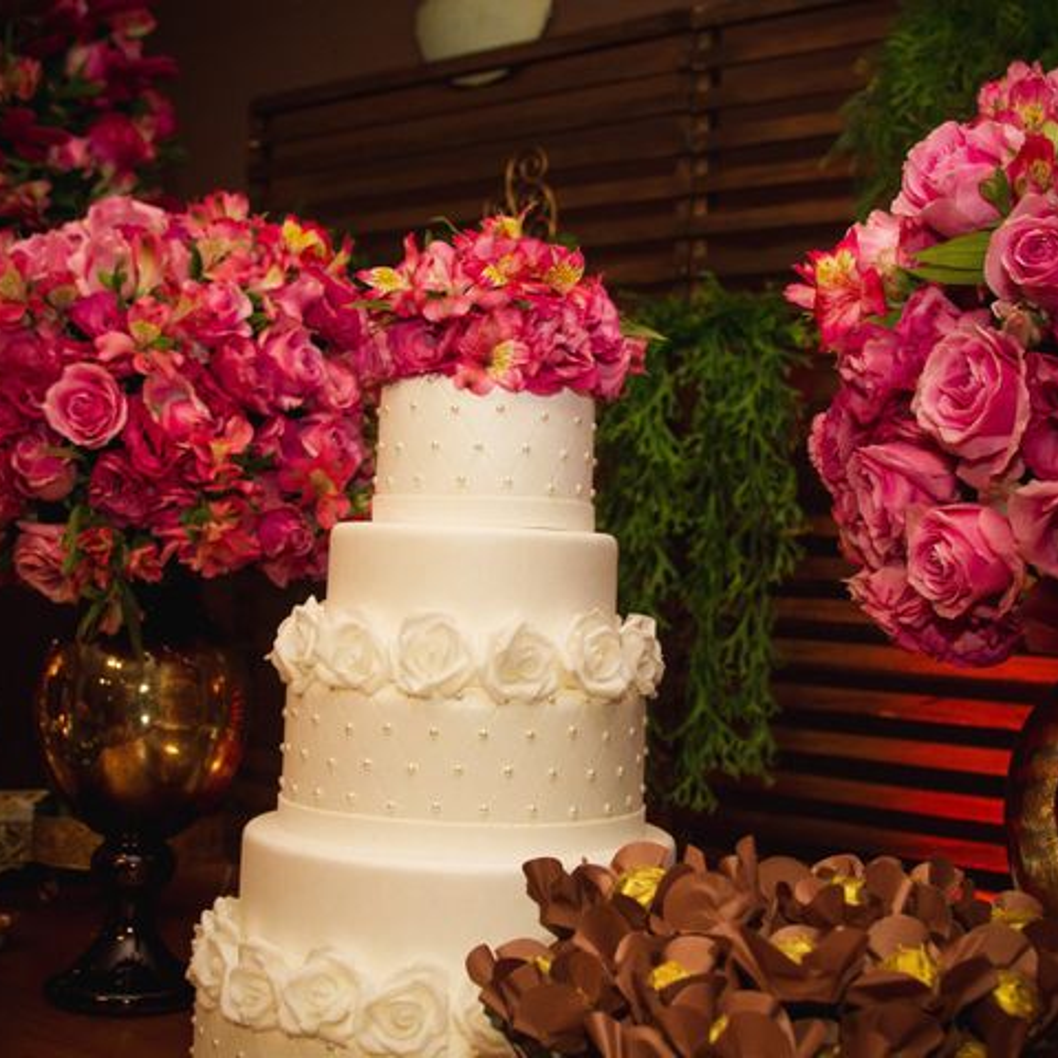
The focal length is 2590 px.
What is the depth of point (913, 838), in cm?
299.2
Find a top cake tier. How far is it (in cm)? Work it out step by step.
Position in the image: (483, 457)
Edges: (378, 448), (591, 466)
Size in pixels = √((591 - 378)² + (466 - 448)²) = 214 px
Real size ≈ 14.4 cm
Depth = focal length × real size / size in pixels = 2590 × 14.4 / 214 = 174.3 cm
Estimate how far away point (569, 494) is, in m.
1.762
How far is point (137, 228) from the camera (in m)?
1.934
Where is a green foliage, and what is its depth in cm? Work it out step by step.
Position in the image: (706, 519)
Edges: (706, 805), (710, 281)
Size in pixels = √((710 - 706)² + (805 - 281)²) = 524 px
Real size ≈ 58.7 cm
Depth = focal length × real size / size in pixels = 2590 × 58.7 / 524 = 290.1 cm
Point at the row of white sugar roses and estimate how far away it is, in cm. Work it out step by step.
Position in the image: (461, 662)
Edges: (272, 653), (660, 662)
Size in pixels = √((660 - 272)² + (662 - 653)²) = 388 px
Real size ≈ 25.4 cm
Depth = focal length × real size / size in pixels = 2590 × 25.4 / 388 = 169.6 cm
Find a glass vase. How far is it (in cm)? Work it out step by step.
Position in the image: (137, 790)
Edges: (120, 1010), (173, 605)
Size in pixels = √((173 - 120)² + (1010 - 605)²) = 408 px
Real size ≈ 30.8 cm
Depth = focal length × real size / size in pixels = 2590 × 30.8 / 408 = 195.5 cm
